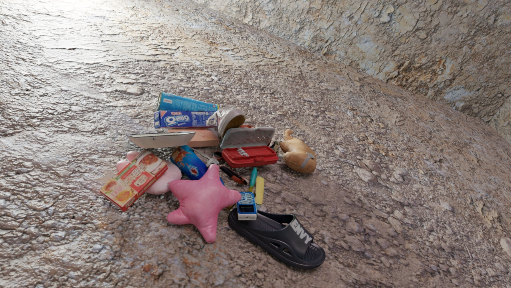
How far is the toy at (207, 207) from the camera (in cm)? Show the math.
Edges: (214, 163), (177, 224)
Physical size parallel to the image plane ≈ 17.7 cm
Size in the image = sqrt((214 - 177)^2 + (224 - 163)^2) = 71 px
Focal length ≈ 370 px
Depth = focal length * physical size / size in the image = 370 * 17.7 / 71 = 92.2 cm
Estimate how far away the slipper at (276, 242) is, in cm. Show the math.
Edges: (236, 207), (323, 262)
Physical size parallel to the image plane ≈ 25.9 cm
Size in the image = sqrt((323 - 236)^2 + (262 - 207)^2) = 103 px
Depth = focal length * physical size / size in the image = 370 * 25.9 / 103 = 93.0 cm
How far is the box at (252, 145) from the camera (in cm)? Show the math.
Edges: (221, 153), (277, 153)
Physical size parallel to the image plane ≈ 17.6 cm
Size in the image = 277 - 221 = 56 px
Depth = focal length * physical size / size in the image = 370 * 17.6 / 56 = 116.3 cm
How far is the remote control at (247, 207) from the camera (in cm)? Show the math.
Edges: (247, 191), (247, 220)
Physical size parallel to the image plane ≈ 7.4 cm
Size in the image = 220 - 191 = 29 px
Depth = focal length * physical size / size in the image = 370 * 7.4 / 29 = 94.4 cm
